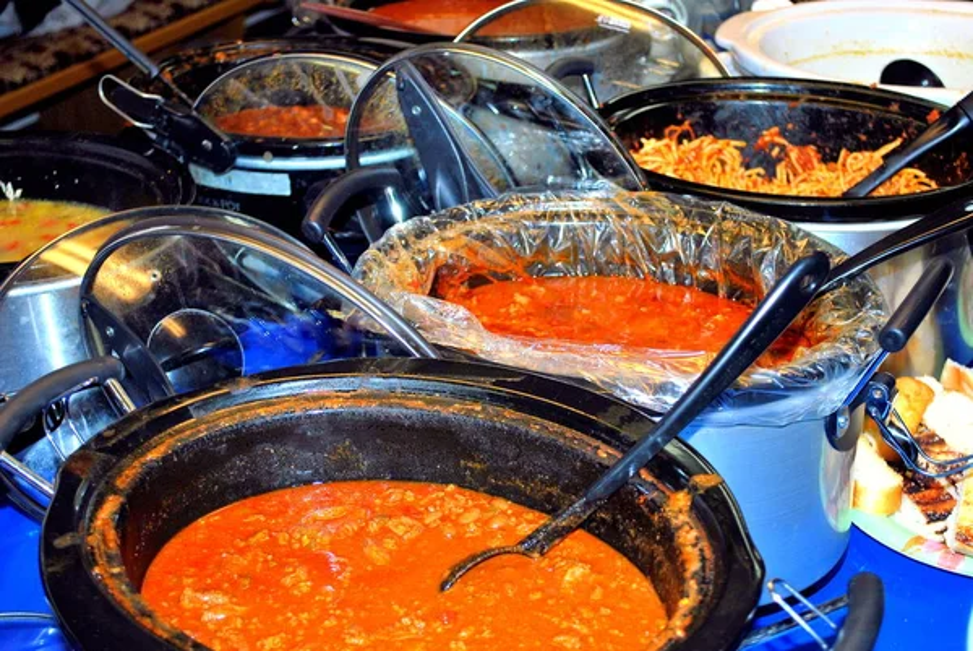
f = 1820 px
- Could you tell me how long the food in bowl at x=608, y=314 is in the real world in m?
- 0.3 meters.
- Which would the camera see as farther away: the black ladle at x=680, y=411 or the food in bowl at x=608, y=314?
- The food in bowl.
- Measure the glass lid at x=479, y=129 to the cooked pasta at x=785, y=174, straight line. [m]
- 0.3 meters.
